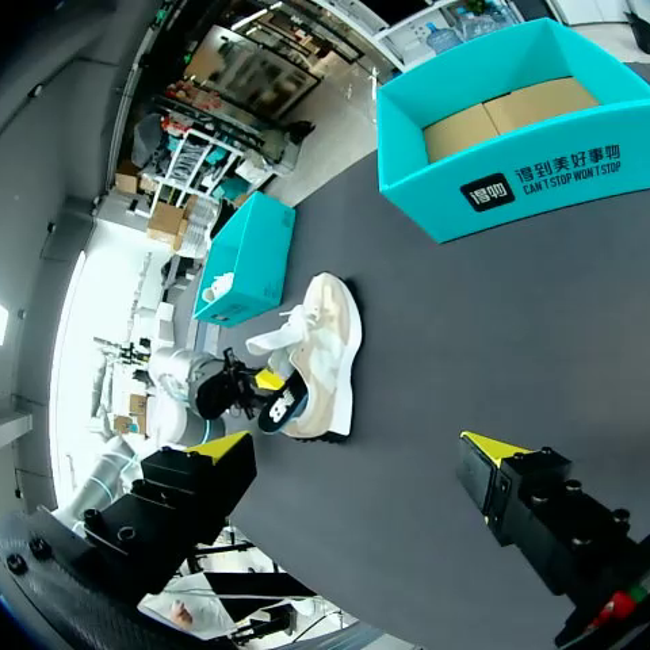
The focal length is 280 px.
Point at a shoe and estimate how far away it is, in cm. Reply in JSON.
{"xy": [318, 337], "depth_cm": 43.6}
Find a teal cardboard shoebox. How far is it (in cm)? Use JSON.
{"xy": [505, 148], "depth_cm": 21.0}
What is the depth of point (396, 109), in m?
0.400
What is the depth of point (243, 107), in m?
2.467
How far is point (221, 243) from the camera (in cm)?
91.4
